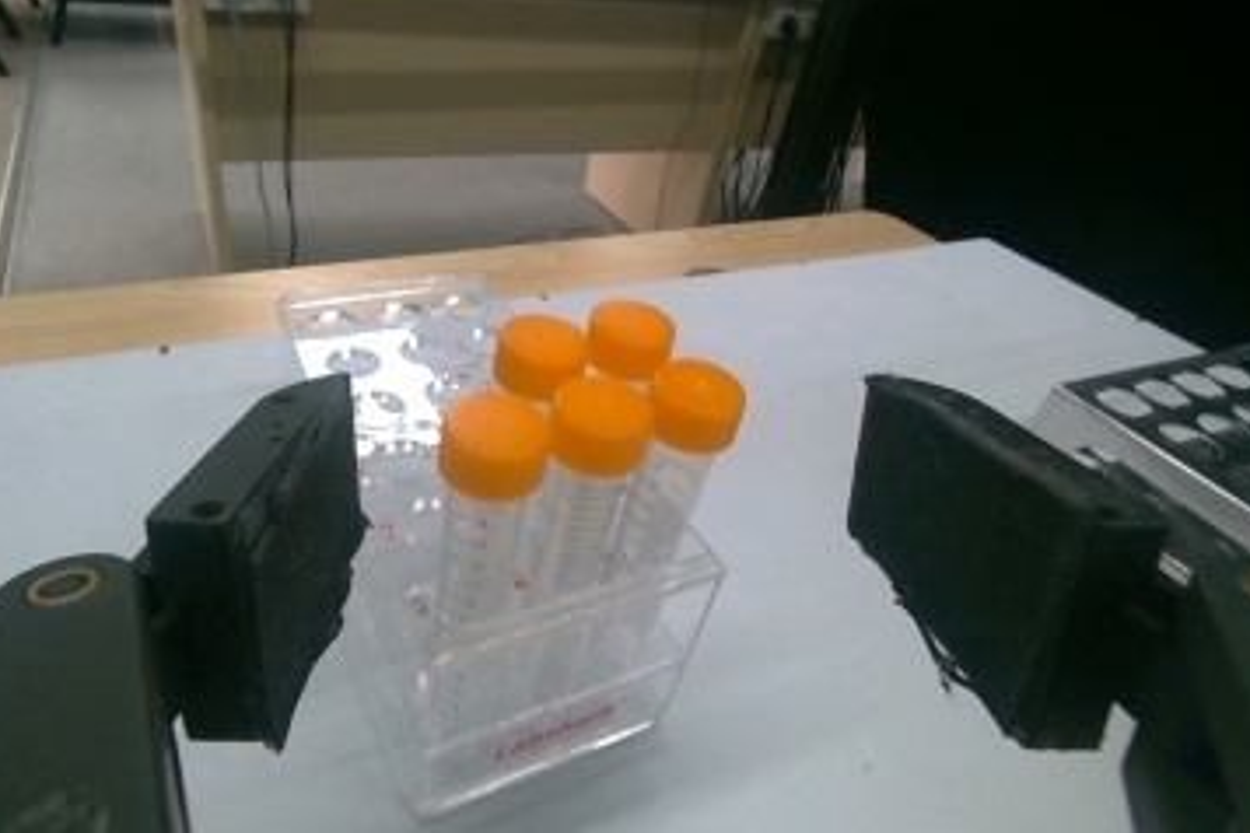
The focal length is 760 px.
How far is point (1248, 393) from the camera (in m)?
0.291
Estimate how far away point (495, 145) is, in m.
1.588
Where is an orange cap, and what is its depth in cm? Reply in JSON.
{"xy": [495, 428], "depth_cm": 14.2}
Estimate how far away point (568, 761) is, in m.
0.216
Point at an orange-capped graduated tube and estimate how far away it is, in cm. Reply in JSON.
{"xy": [628, 330], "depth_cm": 17.5}
